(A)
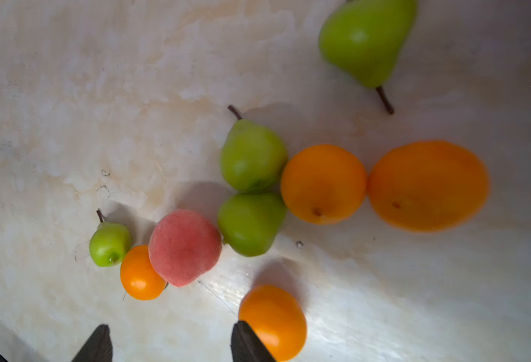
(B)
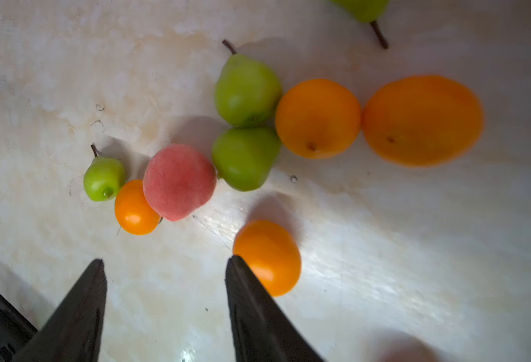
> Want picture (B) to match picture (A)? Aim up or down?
up
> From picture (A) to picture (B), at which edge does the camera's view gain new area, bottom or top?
bottom
